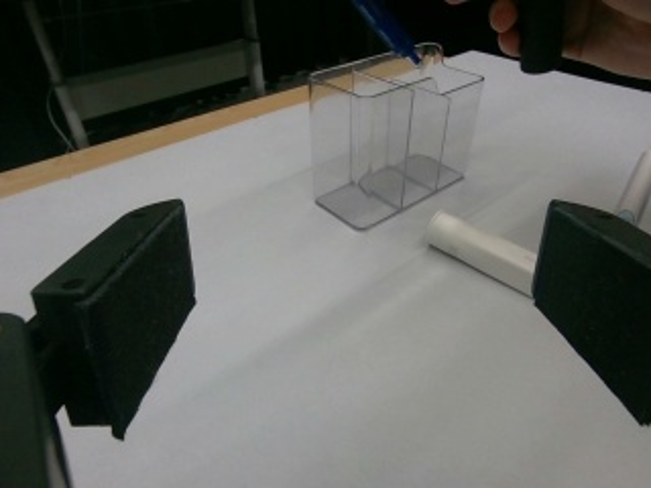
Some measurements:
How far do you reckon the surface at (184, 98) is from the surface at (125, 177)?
~1.94 m

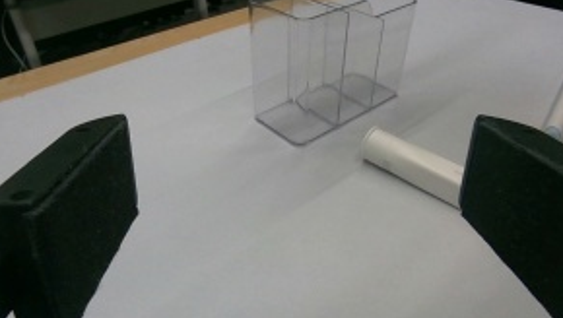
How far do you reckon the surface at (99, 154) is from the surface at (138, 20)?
~2.28 m

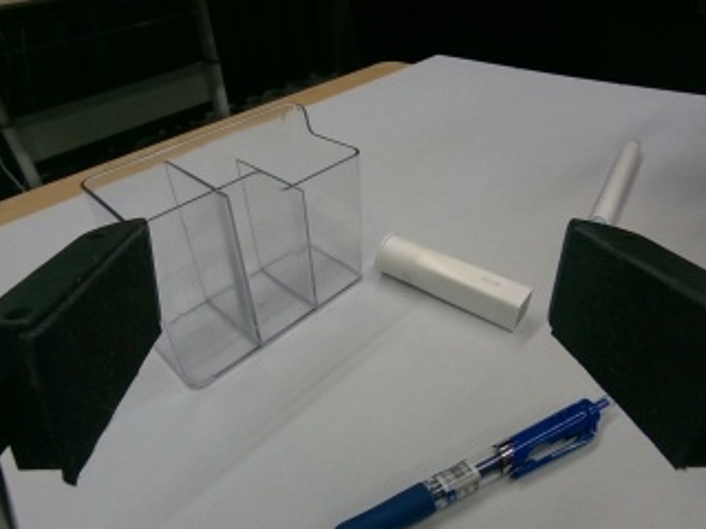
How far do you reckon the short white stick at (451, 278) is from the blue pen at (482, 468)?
~0.11 m

